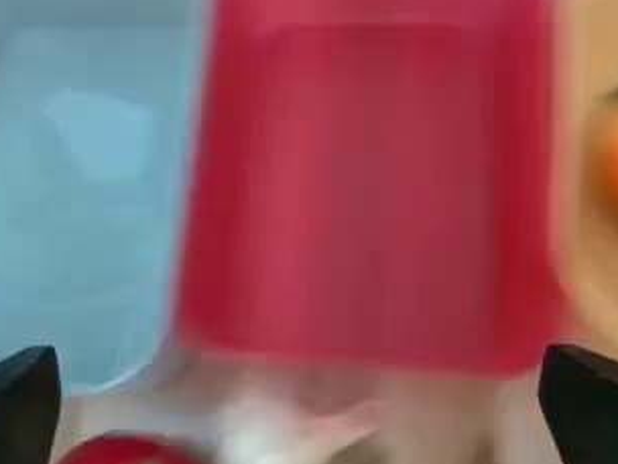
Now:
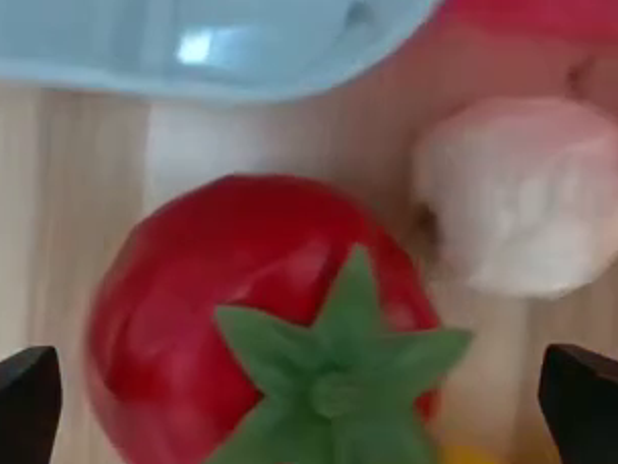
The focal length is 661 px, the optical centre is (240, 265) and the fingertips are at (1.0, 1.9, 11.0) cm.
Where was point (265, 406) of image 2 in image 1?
out of view
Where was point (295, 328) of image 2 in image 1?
out of view
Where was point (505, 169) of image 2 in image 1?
[235, 427]
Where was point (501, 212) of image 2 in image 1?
[237, 451]
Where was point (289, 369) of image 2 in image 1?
out of view
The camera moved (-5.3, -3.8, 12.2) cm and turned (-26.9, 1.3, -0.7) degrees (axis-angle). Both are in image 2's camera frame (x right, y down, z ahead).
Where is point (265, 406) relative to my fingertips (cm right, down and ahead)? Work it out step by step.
Same point in image 1: out of view, so can't triangulate
Depth by eye ≈ 10.1 cm
Right of the camera = (x - centre x) × depth / focal length = (265 - 240) × 10.1 / 661 = 0.4 cm
Down from the camera = (y - centre y) × depth / focal length = (406 - 265) × 10.1 / 661 = 2.2 cm
From the fingertips = (right, down, depth) - fingertips = (0.4, 2.2, 10.1) - (1.0, 1.9, 11.0) = (-0.6, 0.3, -0.9) cm
Between the fingers? yes
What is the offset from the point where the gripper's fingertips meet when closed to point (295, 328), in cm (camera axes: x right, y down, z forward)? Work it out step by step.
Same point in image 1: out of view, so can't triangulate
Depth by eye ≈ 10.1 cm
Right of the camera = (x - centre x) × depth / focal length = (295 - 240) × 10.1 / 661 = 0.8 cm
Down from the camera = (y - centre y) × depth / focal length = (328 - 265) × 10.1 / 661 = 1.0 cm
From the fingertips = (right, down, depth) - fingertips = (0.8, 1.0, 10.1) - (1.0, 1.9, 11.0) = (-0.2, -0.9, -0.9) cm
Between the fingers? maybe
